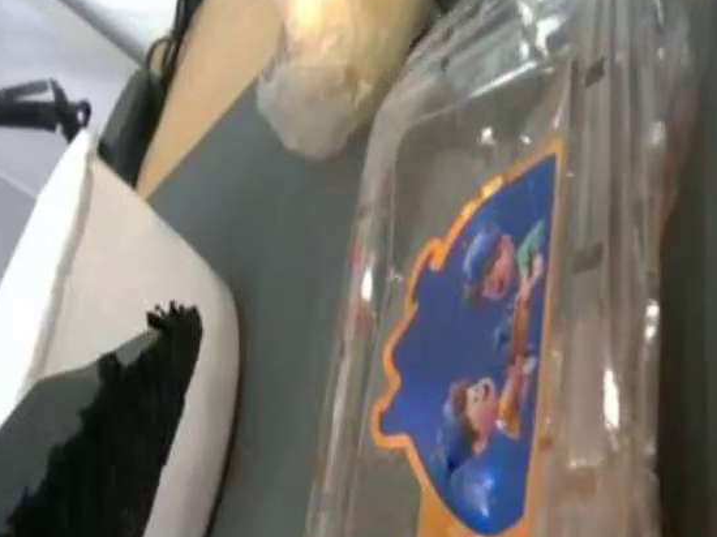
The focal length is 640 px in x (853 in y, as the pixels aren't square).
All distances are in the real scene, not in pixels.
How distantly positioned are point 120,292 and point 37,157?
3.201ft

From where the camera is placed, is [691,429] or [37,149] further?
[37,149]

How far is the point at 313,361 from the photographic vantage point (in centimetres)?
27.9

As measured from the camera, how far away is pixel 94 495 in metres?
0.092

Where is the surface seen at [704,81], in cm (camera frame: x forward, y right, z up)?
(16.2, 9.0, 3.7)

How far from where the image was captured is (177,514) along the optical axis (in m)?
0.264

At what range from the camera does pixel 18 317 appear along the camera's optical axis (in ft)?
1.292

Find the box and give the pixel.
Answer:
(488, 356)

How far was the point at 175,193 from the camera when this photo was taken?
535mm

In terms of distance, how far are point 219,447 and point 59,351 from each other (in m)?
0.075

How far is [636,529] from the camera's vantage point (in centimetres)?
11.2

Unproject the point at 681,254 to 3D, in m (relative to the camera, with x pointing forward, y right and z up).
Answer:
(0.150, 0.079, 0.003)

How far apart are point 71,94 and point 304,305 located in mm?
792

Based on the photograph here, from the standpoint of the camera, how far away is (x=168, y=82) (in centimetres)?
74.2

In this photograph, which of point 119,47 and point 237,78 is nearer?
point 237,78

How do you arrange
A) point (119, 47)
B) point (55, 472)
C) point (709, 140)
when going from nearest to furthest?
point (55, 472) → point (709, 140) → point (119, 47)

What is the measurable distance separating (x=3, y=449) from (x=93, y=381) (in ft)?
0.050

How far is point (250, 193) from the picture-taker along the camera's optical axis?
40.2 cm
